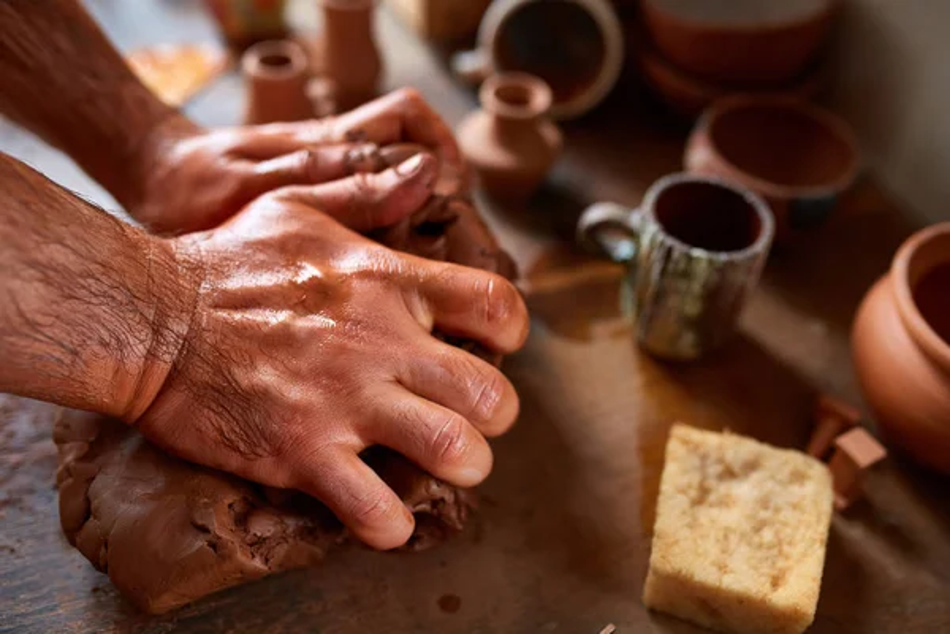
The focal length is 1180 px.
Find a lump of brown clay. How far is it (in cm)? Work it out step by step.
Location: (228, 512)
Opposite edges: (98, 569), (513, 274)
Size in the image = sqrt((513 - 98)^2 + (569 - 274)^2) = 509 px
True size ≈ 21.8 cm
Depth = focal length * true size / size in the image = 1180 * 21.8 / 509 = 50.5 cm
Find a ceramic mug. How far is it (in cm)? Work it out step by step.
Location: (684, 259)
Opposite edges: (676, 359), (689, 175)
Size in the image = sqrt((689 - 676)^2 + (359 - 175)^2) = 184 px
True size ≈ 9.8 cm
Depth = focal length * true size / size in the image = 1180 * 9.8 / 184 = 62.8 cm
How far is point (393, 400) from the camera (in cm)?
50.7
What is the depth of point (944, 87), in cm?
71.5
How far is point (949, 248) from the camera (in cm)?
59.7
